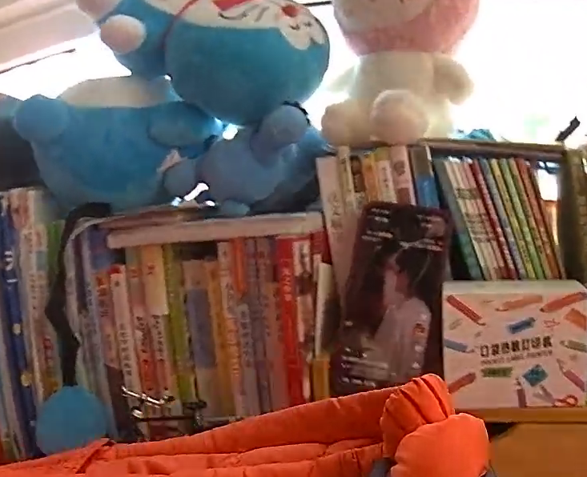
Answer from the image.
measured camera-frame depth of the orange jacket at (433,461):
4.3 inches
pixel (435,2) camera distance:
19.7 inches
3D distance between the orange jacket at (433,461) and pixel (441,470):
0.1 inches
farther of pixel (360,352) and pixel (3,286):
pixel (3,286)
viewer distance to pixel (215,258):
21.5 inches
